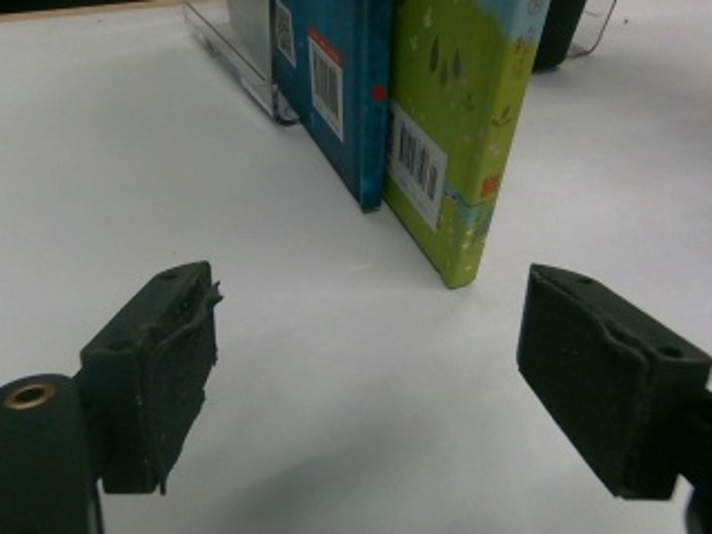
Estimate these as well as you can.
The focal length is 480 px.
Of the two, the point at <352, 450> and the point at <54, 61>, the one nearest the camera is the point at <352, 450>.
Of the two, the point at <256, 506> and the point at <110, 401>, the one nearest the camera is the point at <110, 401>.
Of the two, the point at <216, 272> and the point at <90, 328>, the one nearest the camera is the point at <90, 328>.
